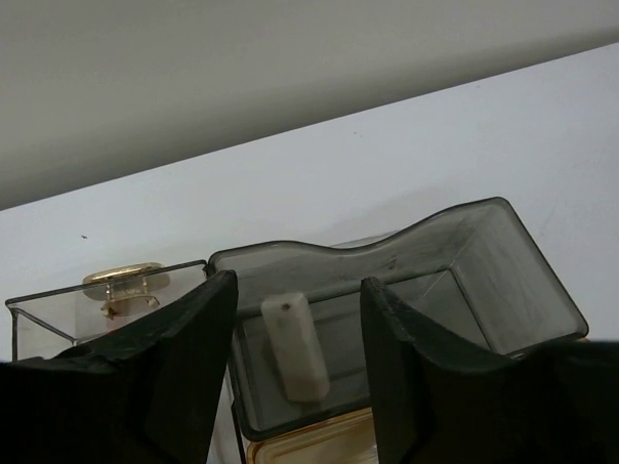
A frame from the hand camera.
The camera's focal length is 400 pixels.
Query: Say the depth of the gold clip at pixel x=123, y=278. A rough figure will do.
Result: 184 mm
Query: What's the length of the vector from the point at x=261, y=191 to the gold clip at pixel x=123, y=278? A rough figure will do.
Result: 113 mm
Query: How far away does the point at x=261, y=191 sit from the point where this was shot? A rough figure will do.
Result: 271 mm
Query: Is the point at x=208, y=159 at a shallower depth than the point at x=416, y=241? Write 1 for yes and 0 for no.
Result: 0
